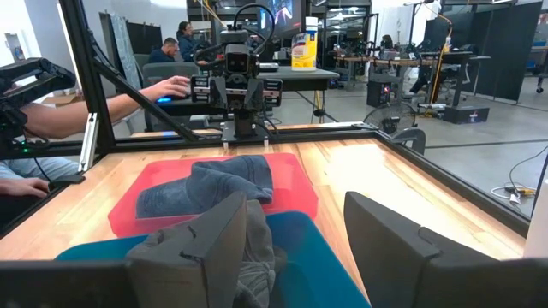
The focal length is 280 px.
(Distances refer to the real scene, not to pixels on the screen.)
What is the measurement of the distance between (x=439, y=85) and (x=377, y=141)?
418.0 centimetres

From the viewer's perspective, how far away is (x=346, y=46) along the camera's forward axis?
502.6 cm

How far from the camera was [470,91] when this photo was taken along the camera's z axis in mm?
4870

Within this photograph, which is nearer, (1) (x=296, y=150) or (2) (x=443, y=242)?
(2) (x=443, y=242)

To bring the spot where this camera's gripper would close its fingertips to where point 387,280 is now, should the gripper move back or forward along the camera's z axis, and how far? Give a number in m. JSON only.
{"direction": "back", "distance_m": 0.035}

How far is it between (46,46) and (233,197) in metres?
5.178

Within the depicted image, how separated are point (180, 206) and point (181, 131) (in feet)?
1.299

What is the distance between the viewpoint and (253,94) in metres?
0.560

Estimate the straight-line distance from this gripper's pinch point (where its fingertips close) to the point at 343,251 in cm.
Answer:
28.0

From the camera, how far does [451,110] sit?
383.4 cm

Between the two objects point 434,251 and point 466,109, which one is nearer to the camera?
point 434,251

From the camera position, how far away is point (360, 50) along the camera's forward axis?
16.156ft

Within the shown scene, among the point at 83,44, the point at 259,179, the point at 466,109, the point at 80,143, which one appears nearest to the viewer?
the point at 259,179

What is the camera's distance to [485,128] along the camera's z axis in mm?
3603

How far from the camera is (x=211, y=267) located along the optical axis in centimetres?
6.1

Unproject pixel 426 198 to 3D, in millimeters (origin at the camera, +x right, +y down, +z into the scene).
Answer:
(266, 74, 473)

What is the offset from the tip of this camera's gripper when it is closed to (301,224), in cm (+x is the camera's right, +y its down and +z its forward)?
(2.4, 5.9, 20.5)

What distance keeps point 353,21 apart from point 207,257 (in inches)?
222.15

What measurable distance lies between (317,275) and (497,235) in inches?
11.42

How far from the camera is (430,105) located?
4.105 meters

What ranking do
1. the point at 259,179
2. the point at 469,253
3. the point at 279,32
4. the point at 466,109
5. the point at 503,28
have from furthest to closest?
the point at 503,28 > the point at 466,109 > the point at 279,32 > the point at 259,179 > the point at 469,253

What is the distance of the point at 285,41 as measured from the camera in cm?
129.2

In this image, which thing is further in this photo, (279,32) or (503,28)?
(503,28)

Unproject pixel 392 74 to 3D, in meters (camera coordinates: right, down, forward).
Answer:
(1.988, -1.329, 4.534)

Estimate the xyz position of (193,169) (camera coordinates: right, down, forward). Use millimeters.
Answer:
(-116, 21, 413)

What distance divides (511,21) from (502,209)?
550.9cm

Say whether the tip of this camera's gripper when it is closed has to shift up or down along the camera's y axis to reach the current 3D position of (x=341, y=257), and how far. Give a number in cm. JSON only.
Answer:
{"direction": "down", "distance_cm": 10.8}
